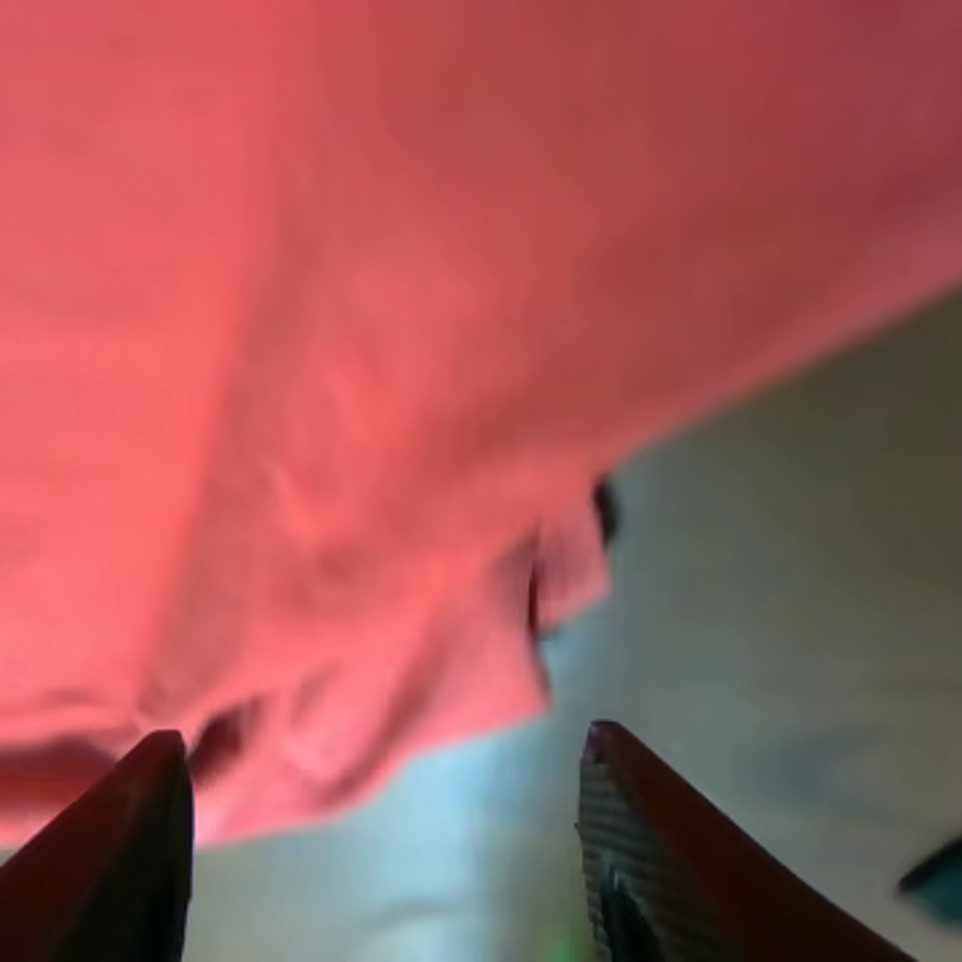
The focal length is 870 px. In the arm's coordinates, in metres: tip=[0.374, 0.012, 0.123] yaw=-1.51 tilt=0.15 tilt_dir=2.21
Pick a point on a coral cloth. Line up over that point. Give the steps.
Coral cloth: pixel (116, 332)
Going straight down, the gripper lands at: (451, 358)
Offset right in the picture ~ -0.084 m
Offset up in the picture ~ 0.001 m
Picture right, in the arm's axes = (cos(yaw), sin(yaw)) = (cos(-1.51), sin(-1.51)) = (0.061, -0.998)
Picture up, in the arm's axes = (-sin(yaw), cos(yaw)) = (0.998, 0.061)
Move = offset right * picture right + offset up * picture up = -0.084 * (0.061, -0.998) + 0.001 * (0.998, 0.061) = (-0.004, 0.084) m
New position = tip + move = (0.374, 0.012) + (-0.004, 0.084) = (0.370, 0.096) m
Length of the move = sqrt((-0.004)**2 + 0.084**2) = 0.084 m
Lined up to begin with (within 0.02 m)? 0.084 >= 0.02, so no
